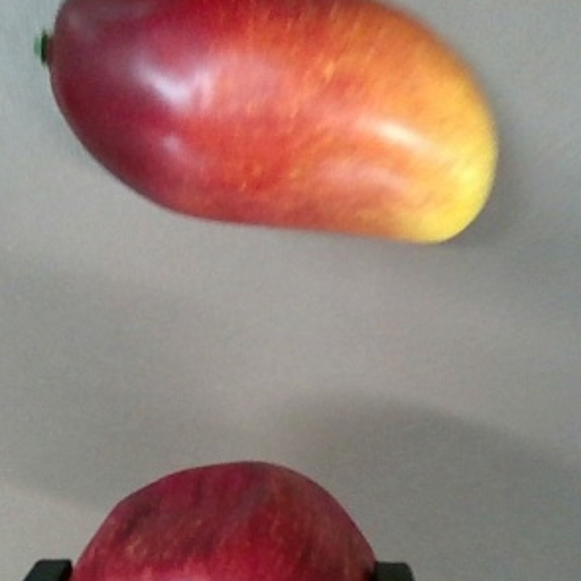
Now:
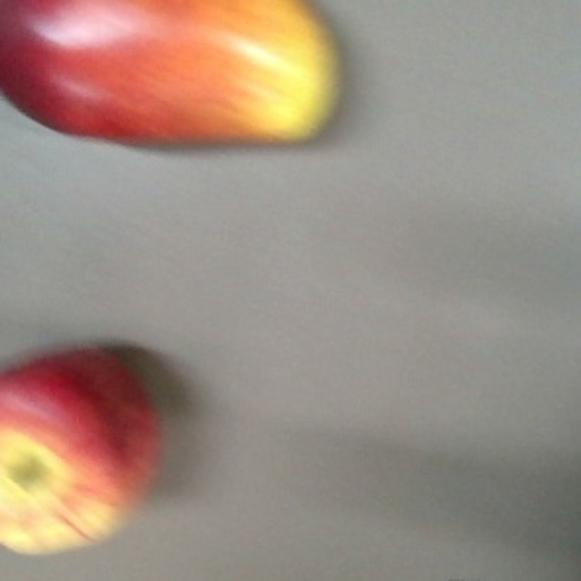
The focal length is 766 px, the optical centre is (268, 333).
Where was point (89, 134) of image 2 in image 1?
[189, 209]
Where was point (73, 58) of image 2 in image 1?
[192, 126]
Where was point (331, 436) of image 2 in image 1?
[407, 550]
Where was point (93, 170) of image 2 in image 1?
[170, 228]
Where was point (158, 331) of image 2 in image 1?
[224, 417]
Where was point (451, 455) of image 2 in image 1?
out of view
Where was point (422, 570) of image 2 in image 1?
out of view
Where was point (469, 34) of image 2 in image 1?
out of view
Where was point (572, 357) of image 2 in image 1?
out of view
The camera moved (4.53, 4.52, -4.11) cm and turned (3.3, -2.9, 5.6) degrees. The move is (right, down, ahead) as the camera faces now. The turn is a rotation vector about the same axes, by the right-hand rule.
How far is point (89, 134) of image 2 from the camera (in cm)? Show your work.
Match in image 1: (189, 209)
Lens distortion: small
Without the rotation = (189, 209) rotated by (-3.3, 2.9, -5.6) degrees = (219, 261)
Disparity in x = 219 - 89 = 130 px
Pixels from centre = 219 - 268 = -49 px
Depth = (focal length * move right - pixels from centre * move ahead) / disparity = (766 * 4.53 - (-49) * (-4.11)) / 130 = (3469.98 - 201.39) / 130 = 3268.59 / 130 = 25.1 cm
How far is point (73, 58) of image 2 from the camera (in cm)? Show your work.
Match in image 1: (192, 126)
Lens distortion: small
Without the rotation = (192, 126) rotated by (-3.3, 2.9, -5.6) degrees = (214, 180)
Disparity in x = 214 - 73 = 141 px
Pixels from centre = 214 - 268 = -54 px
Depth = (focal length * move right - pixels from centre * move ahead) / disparity = (766 * 4.53 - (-54) * (-4.11)) / 141 = (3469.98 - 221.94) / 141 = 3248.04 / 141 = 23.0 cm
